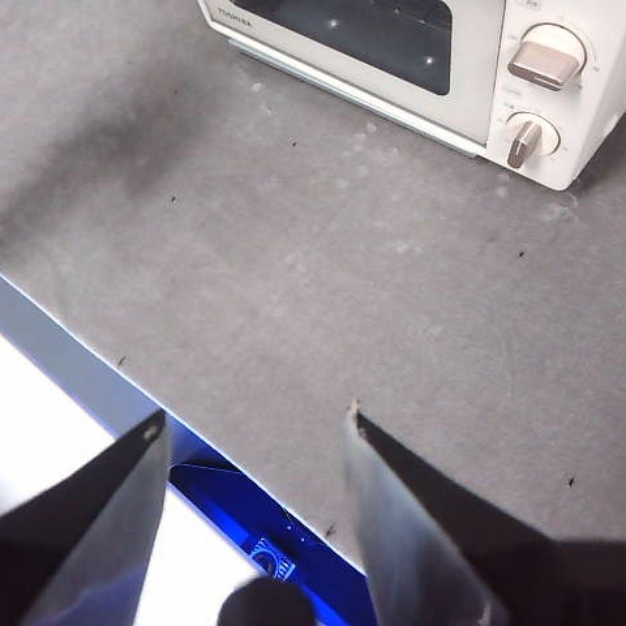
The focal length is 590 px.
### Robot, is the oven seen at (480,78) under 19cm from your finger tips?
no

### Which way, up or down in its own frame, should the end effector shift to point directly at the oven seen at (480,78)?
up

